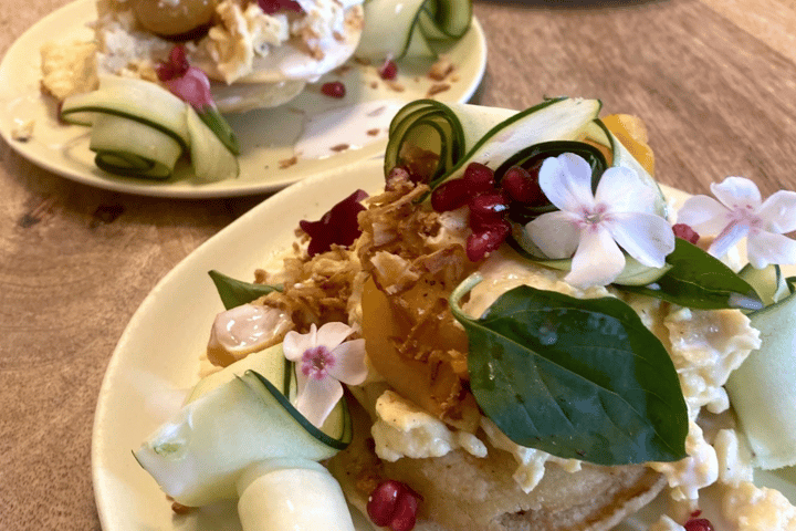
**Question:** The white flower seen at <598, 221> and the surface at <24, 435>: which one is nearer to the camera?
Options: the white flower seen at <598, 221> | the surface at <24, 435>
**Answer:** the white flower seen at <598, 221>

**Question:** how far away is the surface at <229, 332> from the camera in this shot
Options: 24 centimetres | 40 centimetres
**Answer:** 24 centimetres

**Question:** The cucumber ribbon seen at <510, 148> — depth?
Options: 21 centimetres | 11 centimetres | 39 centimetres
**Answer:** 21 centimetres

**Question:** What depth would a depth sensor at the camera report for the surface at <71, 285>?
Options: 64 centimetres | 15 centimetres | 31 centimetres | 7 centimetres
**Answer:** 31 centimetres

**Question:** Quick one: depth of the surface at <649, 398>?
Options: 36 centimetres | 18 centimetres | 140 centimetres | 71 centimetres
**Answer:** 18 centimetres

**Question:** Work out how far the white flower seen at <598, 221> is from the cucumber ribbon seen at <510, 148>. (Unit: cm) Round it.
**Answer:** 3 centimetres

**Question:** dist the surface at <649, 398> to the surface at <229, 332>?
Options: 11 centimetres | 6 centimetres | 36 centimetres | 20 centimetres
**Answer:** 11 centimetres

